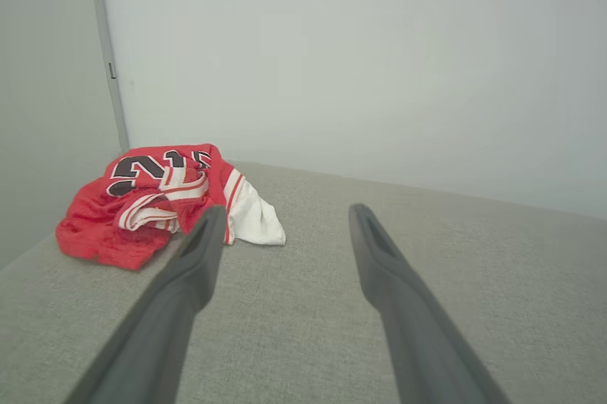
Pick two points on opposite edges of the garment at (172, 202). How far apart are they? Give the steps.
Real span ≈ 22.2 cm
Edge pixels: (60, 221), (255, 189)
Span in the image = √((255 - 60)² + (221 - 189)²) = 198 px
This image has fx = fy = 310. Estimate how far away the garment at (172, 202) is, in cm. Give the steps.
Distance = focal length · real span / span in the image = 310 · 22.2 / 198 = 34.8 cm
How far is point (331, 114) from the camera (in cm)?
68.2
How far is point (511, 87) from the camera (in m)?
0.59
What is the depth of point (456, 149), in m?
0.66
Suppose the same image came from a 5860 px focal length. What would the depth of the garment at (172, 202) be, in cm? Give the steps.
Distance = focal length · real span / span in the image = 5860 · 22.2 / 198 = 657.0 cm
